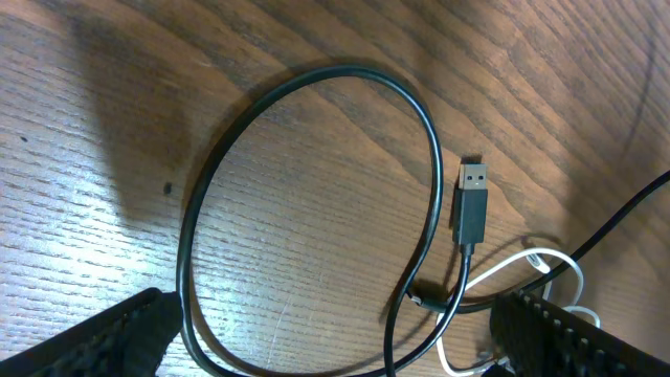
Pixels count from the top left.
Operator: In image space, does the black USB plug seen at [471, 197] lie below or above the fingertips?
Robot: The black USB plug seen at [471, 197] appears above the fingertips in the picture.
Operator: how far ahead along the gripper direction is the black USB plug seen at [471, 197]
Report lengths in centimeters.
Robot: Estimated 7.5 cm.
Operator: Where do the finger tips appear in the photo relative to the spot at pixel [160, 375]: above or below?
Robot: In the photo, the finger tips are above the spot at pixel [160, 375].
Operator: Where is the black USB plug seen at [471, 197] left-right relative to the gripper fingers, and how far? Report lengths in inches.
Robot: My estimate is 2.6 in to the right.
